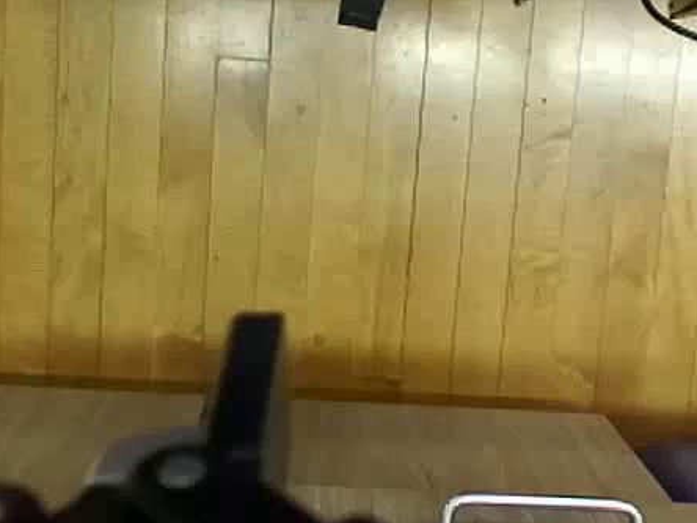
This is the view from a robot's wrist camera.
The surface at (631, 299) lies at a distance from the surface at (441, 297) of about 0.22 m.
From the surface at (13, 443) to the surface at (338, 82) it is 0.52 m.
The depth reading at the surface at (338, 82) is 1.28 m.
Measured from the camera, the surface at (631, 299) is 1.34 m away.
